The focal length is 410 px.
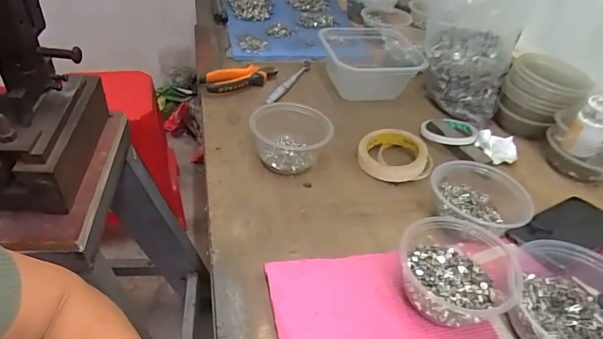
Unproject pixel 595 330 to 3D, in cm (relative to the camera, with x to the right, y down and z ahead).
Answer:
(29.5, 16.2, 42.4)

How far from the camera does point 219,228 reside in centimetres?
49.6

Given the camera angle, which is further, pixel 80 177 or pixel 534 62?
pixel 534 62

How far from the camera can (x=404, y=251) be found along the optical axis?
0.447 metres

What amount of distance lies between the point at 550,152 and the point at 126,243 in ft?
3.756

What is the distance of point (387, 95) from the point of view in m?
0.761

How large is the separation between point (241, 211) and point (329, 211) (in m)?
0.115

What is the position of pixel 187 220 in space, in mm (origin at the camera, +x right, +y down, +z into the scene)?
(-401, 179, 1403)

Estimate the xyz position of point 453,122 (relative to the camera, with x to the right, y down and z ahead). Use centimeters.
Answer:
(26.0, -8.0, 71.7)

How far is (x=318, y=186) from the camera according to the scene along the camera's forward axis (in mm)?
567

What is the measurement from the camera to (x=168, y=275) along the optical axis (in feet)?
3.480

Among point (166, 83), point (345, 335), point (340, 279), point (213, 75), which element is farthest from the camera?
point (166, 83)

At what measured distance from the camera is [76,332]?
31.1 centimetres

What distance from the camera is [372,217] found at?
0.540 m

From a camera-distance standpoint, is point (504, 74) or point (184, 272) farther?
point (184, 272)

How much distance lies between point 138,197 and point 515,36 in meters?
0.795

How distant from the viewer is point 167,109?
1645mm

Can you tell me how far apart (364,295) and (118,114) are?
523 mm

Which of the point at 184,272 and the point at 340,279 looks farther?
the point at 184,272

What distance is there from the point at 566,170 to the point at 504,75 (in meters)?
0.192

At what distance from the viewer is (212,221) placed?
50.5 cm

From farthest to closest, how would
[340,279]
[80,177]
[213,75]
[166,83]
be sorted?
[166,83], [213,75], [80,177], [340,279]

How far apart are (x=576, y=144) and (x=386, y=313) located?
0.413m
